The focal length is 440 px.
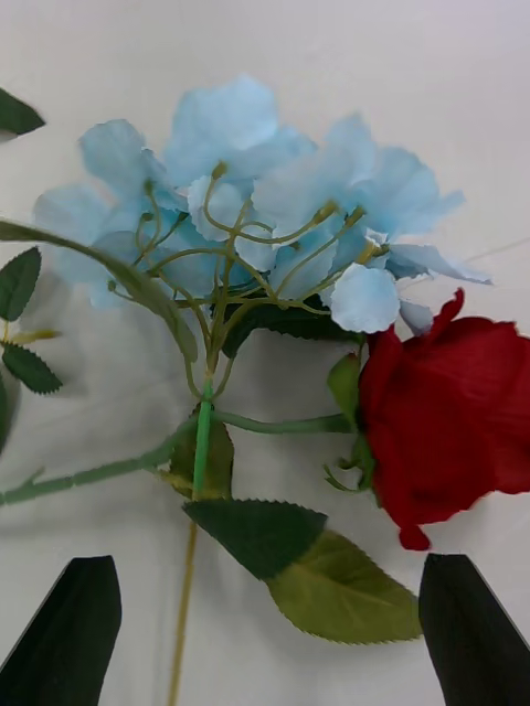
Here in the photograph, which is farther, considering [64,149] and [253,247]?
[64,149]

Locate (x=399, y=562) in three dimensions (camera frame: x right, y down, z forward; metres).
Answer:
(0.059, 0.087, 0.181)

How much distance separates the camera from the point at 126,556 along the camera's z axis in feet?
0.640

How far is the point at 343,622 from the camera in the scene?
158mm

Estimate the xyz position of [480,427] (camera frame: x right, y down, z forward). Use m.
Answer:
(0.068, 0.022, 0.132)

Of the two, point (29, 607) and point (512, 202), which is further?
point (512, 202)

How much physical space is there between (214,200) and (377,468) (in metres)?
0.113

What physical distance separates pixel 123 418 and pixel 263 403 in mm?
71

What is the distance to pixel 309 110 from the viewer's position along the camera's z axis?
27.7 cm

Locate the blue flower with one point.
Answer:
(254, 210)

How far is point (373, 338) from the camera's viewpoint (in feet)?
0.487

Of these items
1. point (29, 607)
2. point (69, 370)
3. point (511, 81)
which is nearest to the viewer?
point (29, 607)

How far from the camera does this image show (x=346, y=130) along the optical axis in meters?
0.131

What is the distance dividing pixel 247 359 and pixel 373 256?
0.323ft

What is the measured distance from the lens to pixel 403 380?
0.457 ft

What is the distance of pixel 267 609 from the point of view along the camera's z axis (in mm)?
181

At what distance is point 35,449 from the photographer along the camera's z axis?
8.61 inches

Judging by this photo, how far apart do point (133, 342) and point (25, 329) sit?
0.214ft
